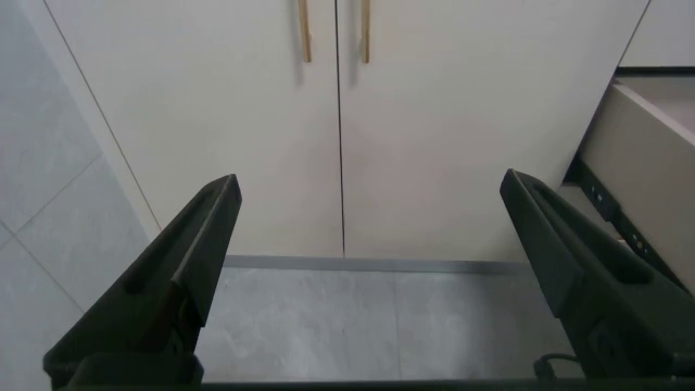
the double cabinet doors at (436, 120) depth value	23 inches
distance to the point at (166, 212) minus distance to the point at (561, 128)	7 inches
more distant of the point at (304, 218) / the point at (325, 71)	The point at (304, 218)
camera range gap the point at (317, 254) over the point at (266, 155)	7 inches
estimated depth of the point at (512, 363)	30 inches
